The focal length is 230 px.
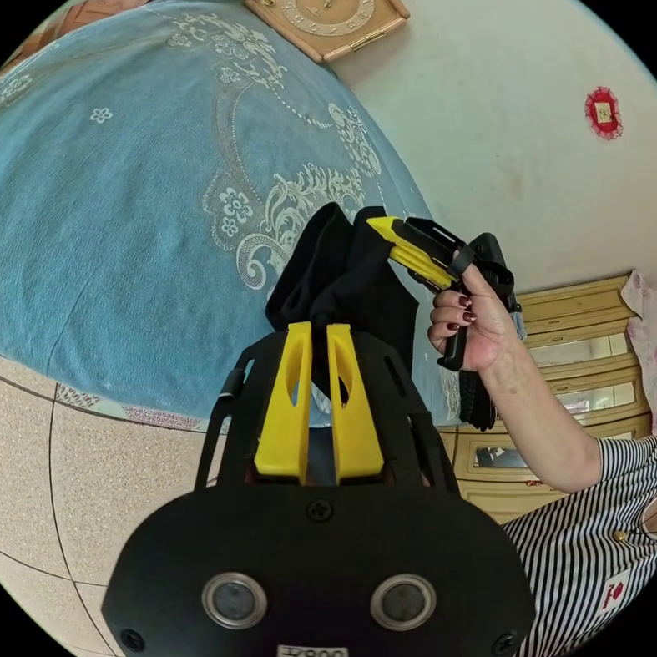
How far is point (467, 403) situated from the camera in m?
0.90

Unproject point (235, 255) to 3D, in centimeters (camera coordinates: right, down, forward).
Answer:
(-8.1, -6.5, 19.1)

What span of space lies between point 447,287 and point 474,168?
0.89 m

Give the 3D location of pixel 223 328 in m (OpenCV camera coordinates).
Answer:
(-0.083, 0.000, 0.173)

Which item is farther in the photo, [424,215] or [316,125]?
[424,215]

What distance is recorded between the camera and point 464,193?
83.6 centimetres

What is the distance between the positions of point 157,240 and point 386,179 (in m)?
0.62

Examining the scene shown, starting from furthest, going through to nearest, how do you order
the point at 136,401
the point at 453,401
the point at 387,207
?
the point at 453,401, the point at 387,207, the point at 136,401

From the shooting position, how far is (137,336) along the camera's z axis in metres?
0.12

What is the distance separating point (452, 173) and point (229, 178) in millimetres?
963

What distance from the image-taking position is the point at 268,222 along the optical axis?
0.23m

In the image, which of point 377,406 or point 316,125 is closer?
point 377,406

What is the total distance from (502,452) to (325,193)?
182.3 cm

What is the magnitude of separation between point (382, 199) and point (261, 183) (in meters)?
0.37

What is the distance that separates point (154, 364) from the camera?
0.13m

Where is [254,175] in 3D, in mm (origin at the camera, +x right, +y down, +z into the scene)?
(-80, -168, 218)

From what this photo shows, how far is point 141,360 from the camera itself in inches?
4.81

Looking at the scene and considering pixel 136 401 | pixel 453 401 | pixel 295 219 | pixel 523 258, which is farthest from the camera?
pixel 523 258

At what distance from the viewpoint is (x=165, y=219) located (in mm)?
141

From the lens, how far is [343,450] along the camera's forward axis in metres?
0.07

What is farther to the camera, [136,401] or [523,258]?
[523,258]

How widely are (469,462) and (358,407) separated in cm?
182.3

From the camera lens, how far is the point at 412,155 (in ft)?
2.40
